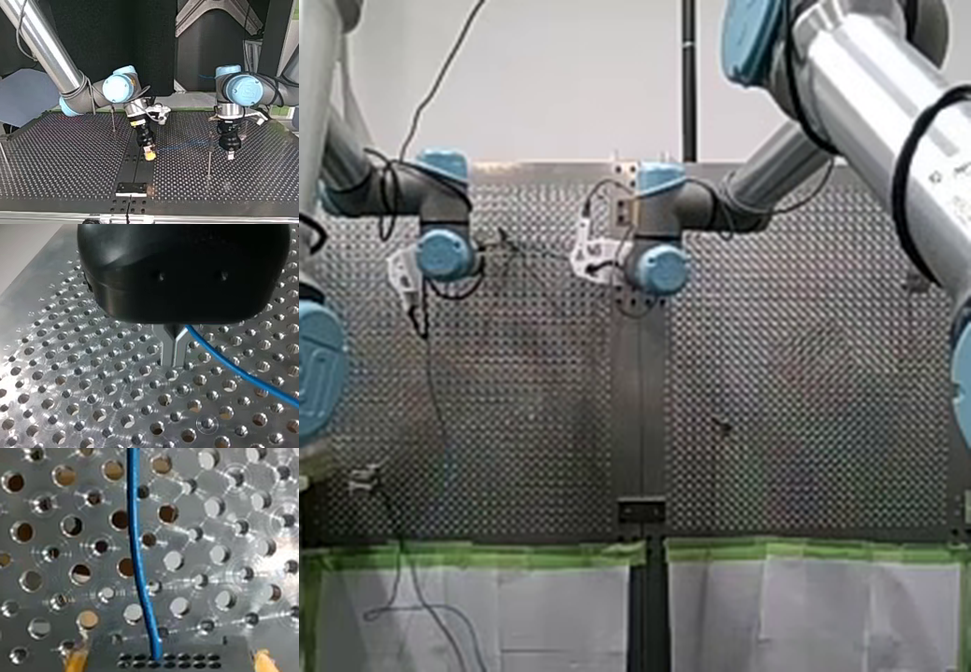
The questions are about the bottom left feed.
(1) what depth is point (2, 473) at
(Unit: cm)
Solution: Approx. 20.0cm
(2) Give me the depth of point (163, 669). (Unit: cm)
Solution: Approx. 12.0cm
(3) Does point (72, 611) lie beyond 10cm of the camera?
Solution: Yes
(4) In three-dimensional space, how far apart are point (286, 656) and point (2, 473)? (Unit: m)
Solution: Approx. 0.142m
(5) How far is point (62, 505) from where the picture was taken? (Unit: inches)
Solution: Approx. 8.0in
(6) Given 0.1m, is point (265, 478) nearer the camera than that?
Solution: No
